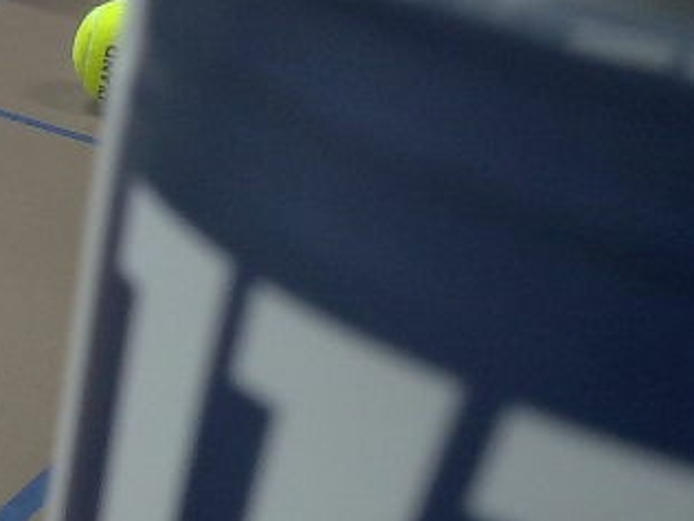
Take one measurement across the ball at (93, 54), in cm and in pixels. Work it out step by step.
True size ~ 5.5 cm
Endpoints: (86, 91), (105, 3)
Size in the image = sqrt((105 - 86)**2 + (91 - 3)**2) = 90 px
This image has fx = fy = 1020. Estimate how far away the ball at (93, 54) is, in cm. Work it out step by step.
Distance from the camera = focal length * true size / size in the image = 1020 * 5.5 / 90 = 62.3 cm
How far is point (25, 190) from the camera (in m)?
0.539
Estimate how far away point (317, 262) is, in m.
0.094
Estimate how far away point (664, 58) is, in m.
0.083
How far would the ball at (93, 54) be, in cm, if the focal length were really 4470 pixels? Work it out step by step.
Distance from the camera = focal length * true size / size in the image = 4470 * 5.5 / 90 = 273.2 cm
